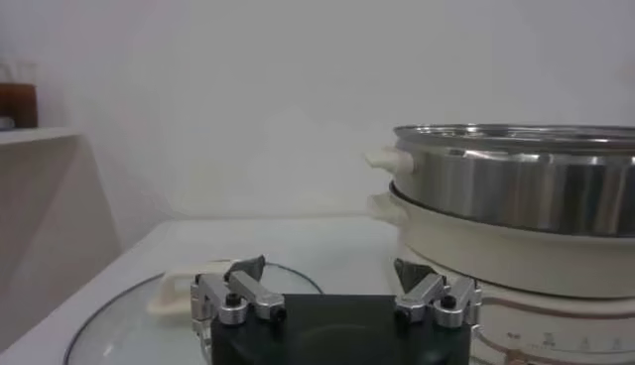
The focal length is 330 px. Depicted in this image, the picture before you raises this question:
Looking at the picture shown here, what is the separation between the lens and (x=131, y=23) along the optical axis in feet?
2.032

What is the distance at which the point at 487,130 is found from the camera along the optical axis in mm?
474

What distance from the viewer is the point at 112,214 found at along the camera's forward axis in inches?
28.95

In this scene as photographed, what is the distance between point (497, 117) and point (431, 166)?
0.486m

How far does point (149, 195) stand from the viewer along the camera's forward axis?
2.376ft

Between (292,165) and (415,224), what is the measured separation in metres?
0.405

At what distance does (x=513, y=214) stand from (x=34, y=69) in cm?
84.5

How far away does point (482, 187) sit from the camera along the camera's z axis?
0.284 meters

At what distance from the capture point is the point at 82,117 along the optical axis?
0.669 meters

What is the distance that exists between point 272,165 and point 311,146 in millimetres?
94

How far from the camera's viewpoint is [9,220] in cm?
72.8

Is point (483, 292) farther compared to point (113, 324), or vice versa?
point (113, 324)

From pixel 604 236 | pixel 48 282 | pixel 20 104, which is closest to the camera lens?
pixel 604 236

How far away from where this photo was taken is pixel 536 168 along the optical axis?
257mm

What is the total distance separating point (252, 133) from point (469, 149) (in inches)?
19.44

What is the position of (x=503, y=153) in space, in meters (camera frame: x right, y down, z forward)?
(0.154, -0.025, 0.271)

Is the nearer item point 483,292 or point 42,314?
point 483,292

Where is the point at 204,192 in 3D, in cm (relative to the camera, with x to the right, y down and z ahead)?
(-25.5, 2.0, 72.6)

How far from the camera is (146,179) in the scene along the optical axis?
28.06 inches

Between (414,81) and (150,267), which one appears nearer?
(150,267)

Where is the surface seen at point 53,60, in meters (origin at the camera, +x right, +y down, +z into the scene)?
(-0.523, -0.241, 0.635)

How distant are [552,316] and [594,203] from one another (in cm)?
10.1

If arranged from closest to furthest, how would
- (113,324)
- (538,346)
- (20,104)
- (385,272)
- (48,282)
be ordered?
1. (538,346)
2. (113,324)
3. (385,272)
4. (20,104)
5. (48,282)
